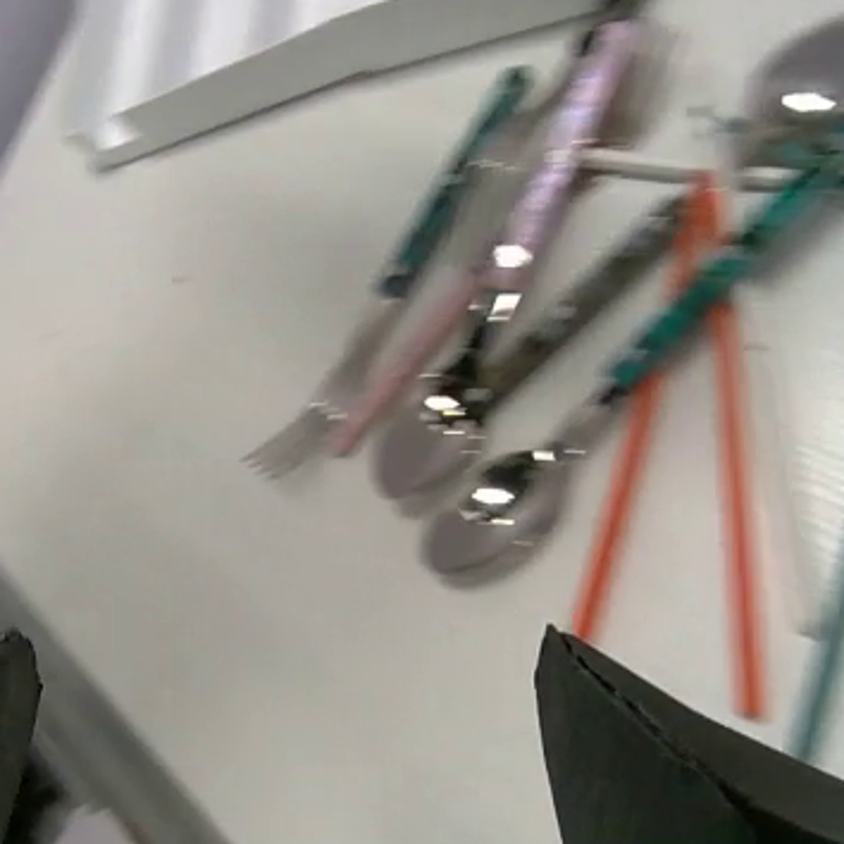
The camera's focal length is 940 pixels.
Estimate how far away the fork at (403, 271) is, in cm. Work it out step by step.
Actual span ≈ 21.2 cm
Edge pixels: (268, 475), (530, 82)
Apparent span = √((530 - 268)² + (475 - 82)²) = 472 px
Distance = focal length × actual span / apparent span = 940 × 21.2 / 472 = 42.2 cm
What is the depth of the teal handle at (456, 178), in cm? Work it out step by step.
Actual span ≈ 11.6 cm
Edge pixels: (389, 296), (520, 67)
Apparent span = √((520 - 389)² + (296 - 67)²) = 264 px
Distance = focal length × actual span / apparent span = 940 × 11.6 / 264 = 41.3 cm
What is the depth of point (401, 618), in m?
0.395
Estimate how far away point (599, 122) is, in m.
0.376
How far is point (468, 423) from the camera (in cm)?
38.1
